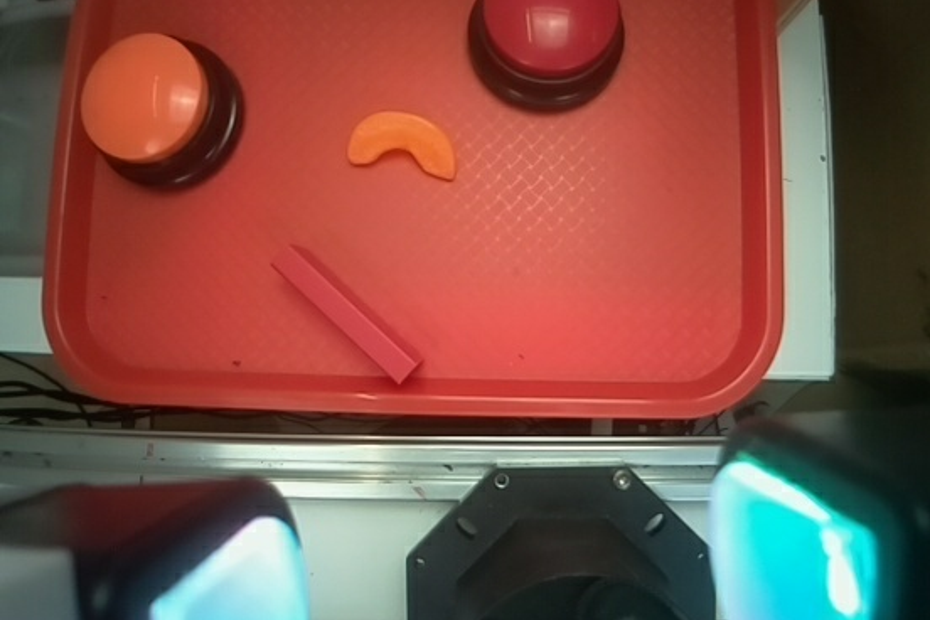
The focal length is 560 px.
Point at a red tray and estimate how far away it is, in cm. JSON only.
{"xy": [674, 319], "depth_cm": 31.6}
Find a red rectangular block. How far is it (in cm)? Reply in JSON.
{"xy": [344, 312], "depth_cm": 29.1}
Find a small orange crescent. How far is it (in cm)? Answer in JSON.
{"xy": [403, 144], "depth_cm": 31.3}
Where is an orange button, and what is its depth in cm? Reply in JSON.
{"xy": [154, 105], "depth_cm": 29.0}
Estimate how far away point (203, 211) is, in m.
0.315
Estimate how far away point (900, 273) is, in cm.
32.6
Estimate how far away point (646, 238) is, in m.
0.319
